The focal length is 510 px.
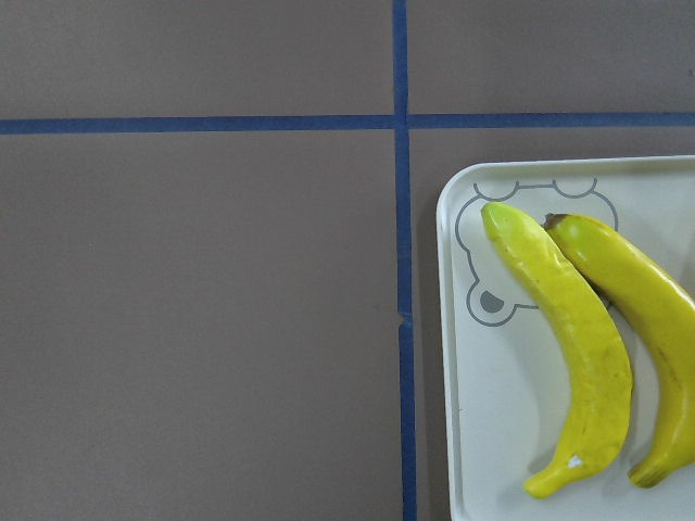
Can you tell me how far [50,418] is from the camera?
34.2 cm

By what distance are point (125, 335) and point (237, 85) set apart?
0.19 meters

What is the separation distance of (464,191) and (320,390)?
16.8 cm

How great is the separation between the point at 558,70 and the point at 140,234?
30.9cm

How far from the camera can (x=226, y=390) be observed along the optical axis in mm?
345

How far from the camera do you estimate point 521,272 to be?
0.32m

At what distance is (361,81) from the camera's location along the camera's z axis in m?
0.35

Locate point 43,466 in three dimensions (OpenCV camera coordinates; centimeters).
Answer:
(-20.7, 13.8, 34.2)

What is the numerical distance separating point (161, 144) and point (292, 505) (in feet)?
0.86

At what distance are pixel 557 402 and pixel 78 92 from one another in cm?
39.1

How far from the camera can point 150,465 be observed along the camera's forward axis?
344mm

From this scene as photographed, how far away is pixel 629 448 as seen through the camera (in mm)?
354

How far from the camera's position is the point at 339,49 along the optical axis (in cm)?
34.6

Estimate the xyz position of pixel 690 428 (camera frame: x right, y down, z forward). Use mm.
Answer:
(224, 108, 328)

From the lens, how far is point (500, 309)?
35.0 cm

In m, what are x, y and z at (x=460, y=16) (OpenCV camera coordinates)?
(0.078, -0.170, 0.348)

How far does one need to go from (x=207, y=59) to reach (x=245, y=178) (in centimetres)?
8.5

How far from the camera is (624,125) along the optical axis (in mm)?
352
